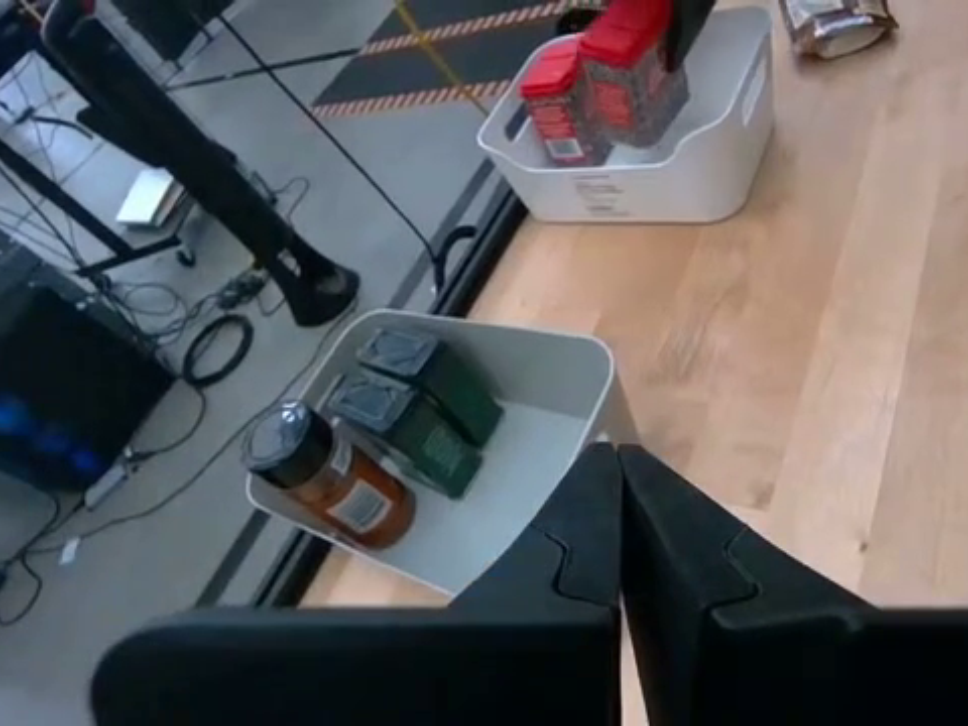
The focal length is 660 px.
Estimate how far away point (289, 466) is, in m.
0.33
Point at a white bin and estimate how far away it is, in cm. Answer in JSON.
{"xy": [680, 180], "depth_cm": 42.7}
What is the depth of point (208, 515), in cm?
175.7
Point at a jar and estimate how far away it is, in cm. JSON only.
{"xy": [299, 454], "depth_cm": 32.9}
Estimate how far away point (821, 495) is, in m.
0.32
